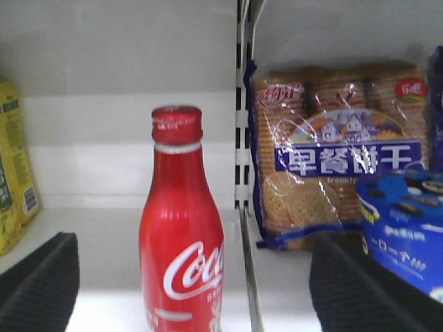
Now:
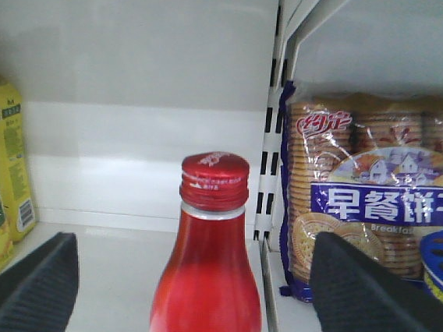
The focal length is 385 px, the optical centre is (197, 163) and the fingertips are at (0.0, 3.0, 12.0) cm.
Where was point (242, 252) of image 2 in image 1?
[201, 178]
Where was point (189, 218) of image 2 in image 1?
[160, 154]
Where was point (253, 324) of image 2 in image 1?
[214, 234]
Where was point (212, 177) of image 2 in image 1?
[173, 119]
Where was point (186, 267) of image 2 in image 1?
[160, 193]
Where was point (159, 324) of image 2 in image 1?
[144, 240]
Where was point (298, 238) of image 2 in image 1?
[267, 197]
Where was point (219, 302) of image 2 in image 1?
[186, 215]
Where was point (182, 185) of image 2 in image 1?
[153, 130]
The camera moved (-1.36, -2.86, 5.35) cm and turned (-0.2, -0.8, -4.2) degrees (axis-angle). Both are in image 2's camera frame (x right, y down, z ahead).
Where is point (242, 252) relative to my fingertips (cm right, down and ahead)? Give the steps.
Match in image 1: (201, 178)
Lens distortion: small
Corrected for the turn = (201, 178) rotated by (0.2, 0.8, 4.2) degrees = (205, 177)
Disparity in y = 177 - 252 = -75 px
Pixels from centre = 177 - 163 = 14 px
Depth = (focal length * move down - pixels from centre * move ahead) / disparity = (385 * (-2.86) - 14 * 5.35) / (-75) = (-1101.1 - 74.9) / (-75) = -1176 / (-75) = 15.7 cm
Right of the camera = (x - centre x) * depth / focal length = (242 - 197) * 15.7 / 385 = 1.8 cm
Down from the camera = (y - centre y) * depth / focal length = (252 - 163) * 15.7 / 385 = 3.6 cm
From the fingertips = (right, down, depth) - fingertips = (1.8, 3.6, 15.7) - (0.0, 3.0, 12.0) = (1.8, 0.6, 3.7) cm
If I closed now, would that point be between the fingertips? no
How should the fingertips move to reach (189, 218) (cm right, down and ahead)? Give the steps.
Match in image 1: (160, 154)
Lens distortion: small
Corrected for the turn = (160, 154) rotated by (0.2, 0.8, 4.2) degrees = (166, 150)
Disparity in y = 150 - 218 = -68 px
Pixels from centre = 150 - 163 = -13 px
Depth = (focal length * move down - pixels from centre * move ahead) / disparity = (385 * (-2.86) - (-13) * 5.35) / (-68) = (-1101.1 - (-69.55)) / (-68) = -1031.55 / (-68) = 15.2 cm
Right of the camera = (x - centre x) * depth / focal length = (189 - 197) * 15.2 / 385 = -0.3 cm
Down from the camera = (y - centre y) * depth / focal length = (218 - 163) * 15.2 / 385 = 2.2 cm
From the fingertips = (right, down, depth) - fingertips = (-0.3, 2.2, 15.2) - (0.0, 3.0, 12.0) = (-0.3, -0.8, 3.2) cm
If I closed now, would that point be between the fingertips? no
